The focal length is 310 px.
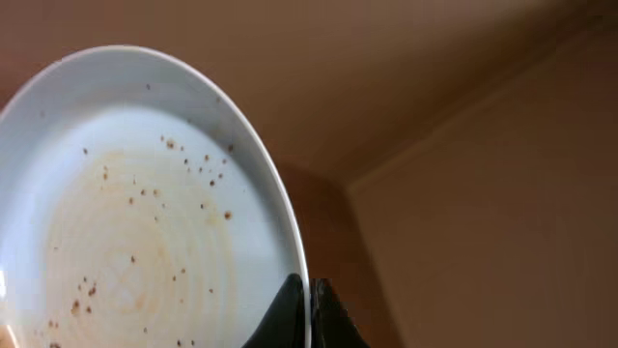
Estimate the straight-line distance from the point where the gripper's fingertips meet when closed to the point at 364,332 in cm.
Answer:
58.8

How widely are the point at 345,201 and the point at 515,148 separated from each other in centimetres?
40.5

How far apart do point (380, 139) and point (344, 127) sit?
128mm

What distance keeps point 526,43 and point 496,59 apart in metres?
0.058

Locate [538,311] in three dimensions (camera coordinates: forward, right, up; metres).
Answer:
(0.565, 0.423, -0.253)

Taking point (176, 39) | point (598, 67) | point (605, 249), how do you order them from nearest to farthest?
point (176, 39) < point (605, 249) < point (598, 67)

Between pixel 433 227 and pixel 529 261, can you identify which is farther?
pixel 433 227

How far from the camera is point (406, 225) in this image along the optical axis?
29.95 inches

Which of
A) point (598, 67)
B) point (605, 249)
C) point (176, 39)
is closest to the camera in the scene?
point (176, 39)

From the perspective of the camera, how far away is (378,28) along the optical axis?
0.491 m

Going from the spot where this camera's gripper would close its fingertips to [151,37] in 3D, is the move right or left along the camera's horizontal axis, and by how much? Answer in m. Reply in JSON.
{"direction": "left", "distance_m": 0.205}

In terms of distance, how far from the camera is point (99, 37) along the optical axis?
39.4 cm

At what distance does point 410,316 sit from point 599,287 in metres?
0.339

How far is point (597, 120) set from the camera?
58.4 cm

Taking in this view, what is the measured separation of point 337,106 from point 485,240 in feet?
1.356

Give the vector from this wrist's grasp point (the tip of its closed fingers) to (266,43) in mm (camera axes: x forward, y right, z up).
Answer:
(368, -58, 227)

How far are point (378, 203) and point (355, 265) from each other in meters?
0.188

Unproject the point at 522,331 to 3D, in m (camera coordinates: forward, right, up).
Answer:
(0.572, 0.400, -0.291)

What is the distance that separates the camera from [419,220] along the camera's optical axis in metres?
0.744

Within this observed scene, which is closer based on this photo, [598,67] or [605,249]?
[605,249]

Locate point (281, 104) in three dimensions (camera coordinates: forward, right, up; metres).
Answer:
(0.579, -0.045, 0.126)

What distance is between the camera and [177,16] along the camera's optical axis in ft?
1.307

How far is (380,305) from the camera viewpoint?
0.696 m

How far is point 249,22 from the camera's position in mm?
430

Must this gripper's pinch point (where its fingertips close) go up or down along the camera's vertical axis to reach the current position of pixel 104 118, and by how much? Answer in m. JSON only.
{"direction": "up", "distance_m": 0.059}

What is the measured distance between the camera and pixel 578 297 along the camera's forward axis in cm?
53.7
